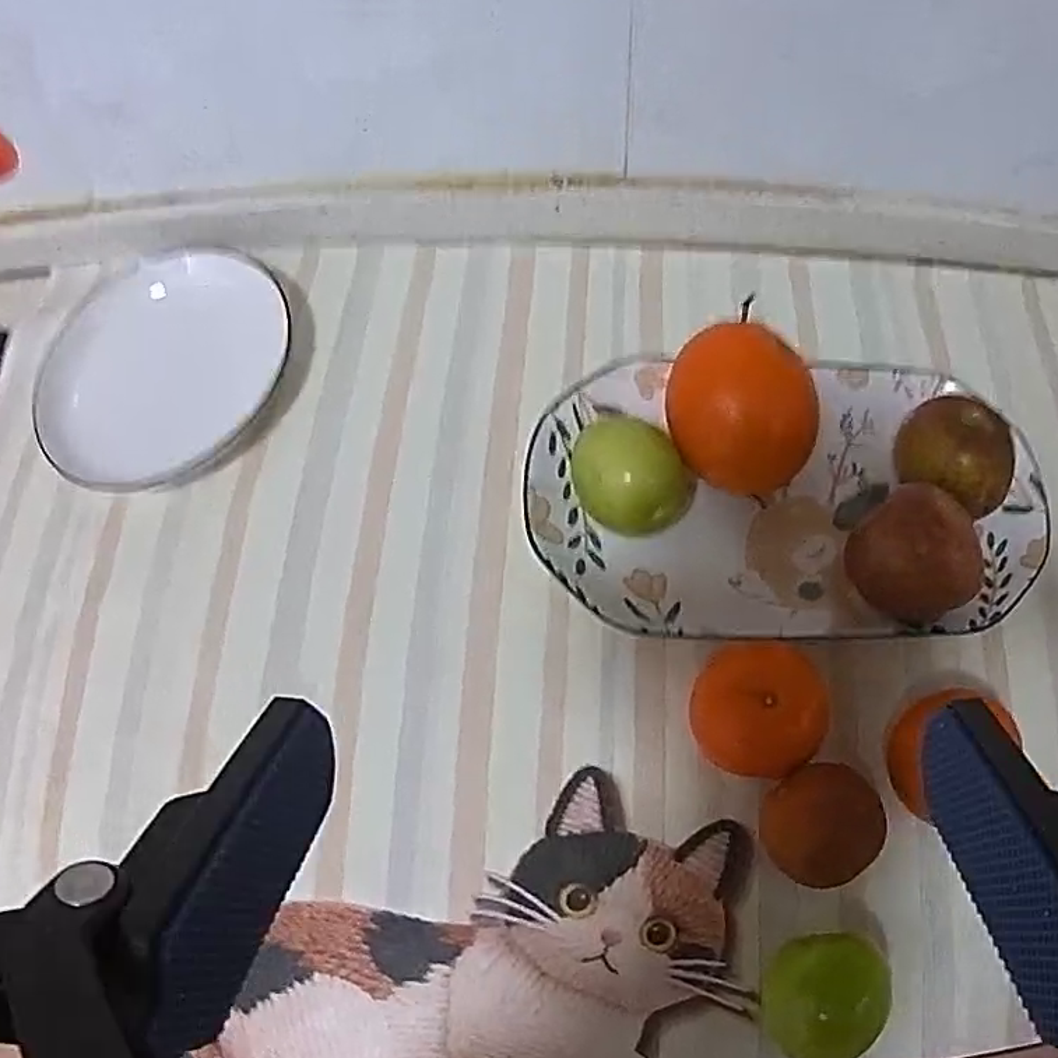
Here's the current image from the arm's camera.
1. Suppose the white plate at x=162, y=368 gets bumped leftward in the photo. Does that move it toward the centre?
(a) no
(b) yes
(a) no
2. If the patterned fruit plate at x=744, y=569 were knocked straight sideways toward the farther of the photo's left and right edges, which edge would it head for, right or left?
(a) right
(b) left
(b) left
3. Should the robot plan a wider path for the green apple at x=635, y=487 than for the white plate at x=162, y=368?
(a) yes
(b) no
(b) no
